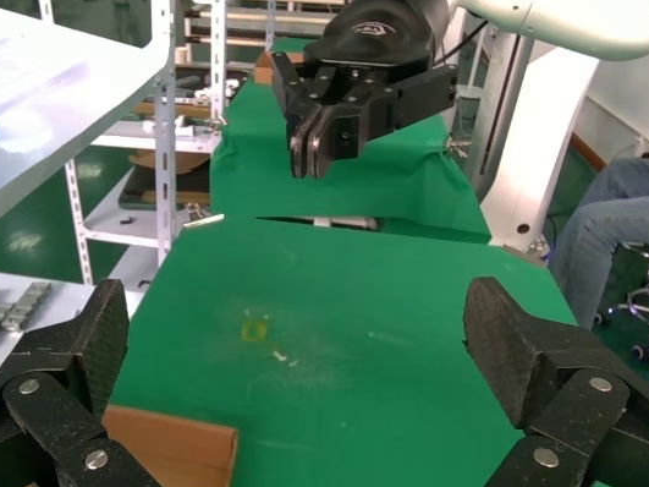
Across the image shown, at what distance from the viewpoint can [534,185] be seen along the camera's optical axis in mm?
2002

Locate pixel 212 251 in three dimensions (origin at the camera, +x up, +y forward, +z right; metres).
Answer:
(-0.013, 0.828, -0.179)

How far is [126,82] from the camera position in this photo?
0.60 metres

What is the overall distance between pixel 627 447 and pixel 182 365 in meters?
0.57

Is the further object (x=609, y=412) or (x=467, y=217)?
(x=467, y=217)

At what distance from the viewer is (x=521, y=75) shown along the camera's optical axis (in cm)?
180.0

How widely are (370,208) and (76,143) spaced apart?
1.05 m

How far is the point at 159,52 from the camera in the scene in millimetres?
697

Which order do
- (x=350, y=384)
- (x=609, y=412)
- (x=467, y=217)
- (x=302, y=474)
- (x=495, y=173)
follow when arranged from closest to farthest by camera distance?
1. (x=609, y=412)
2. (x=302, y=474)
3. (x=350, y=384)
4. (x=467, y=217)
5. (x=495, y=173)

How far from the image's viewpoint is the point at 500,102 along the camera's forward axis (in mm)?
1878

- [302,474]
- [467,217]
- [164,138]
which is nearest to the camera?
[302,474]

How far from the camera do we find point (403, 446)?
0.56 meters

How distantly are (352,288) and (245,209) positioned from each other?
28.31 inches

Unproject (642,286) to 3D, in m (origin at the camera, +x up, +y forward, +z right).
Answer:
(-0.198, 2.558, 1.410)

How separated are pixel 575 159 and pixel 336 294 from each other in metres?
3.54

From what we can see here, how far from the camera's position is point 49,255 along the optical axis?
6.844 feet

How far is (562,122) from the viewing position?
6.142 ft

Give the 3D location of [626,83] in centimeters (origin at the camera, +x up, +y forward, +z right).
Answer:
(95.6, 345.8, 179.6)

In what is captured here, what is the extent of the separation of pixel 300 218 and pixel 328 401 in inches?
35.45

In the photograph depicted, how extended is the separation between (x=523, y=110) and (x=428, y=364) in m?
1.47

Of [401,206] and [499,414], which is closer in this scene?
[499,414]

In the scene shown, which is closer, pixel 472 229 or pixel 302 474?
pixel 302 474

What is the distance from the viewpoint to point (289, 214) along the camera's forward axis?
57.28 inches
